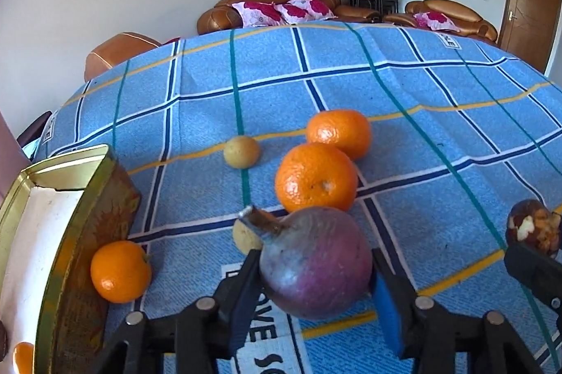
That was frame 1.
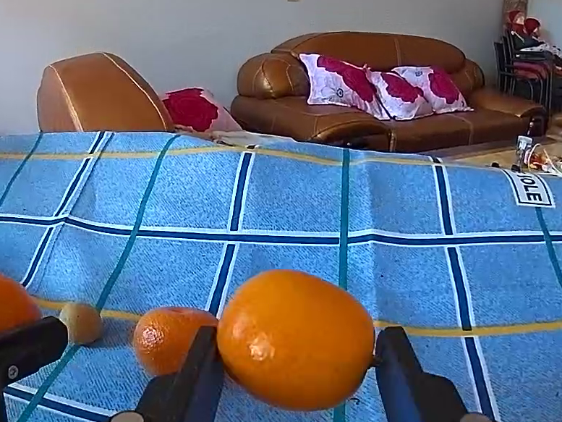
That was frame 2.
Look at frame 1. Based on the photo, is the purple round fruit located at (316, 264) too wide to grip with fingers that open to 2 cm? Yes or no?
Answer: Yes
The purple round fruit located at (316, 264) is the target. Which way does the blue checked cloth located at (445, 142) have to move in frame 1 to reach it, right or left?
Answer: Left
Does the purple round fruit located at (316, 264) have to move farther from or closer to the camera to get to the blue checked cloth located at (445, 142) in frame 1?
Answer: Farther
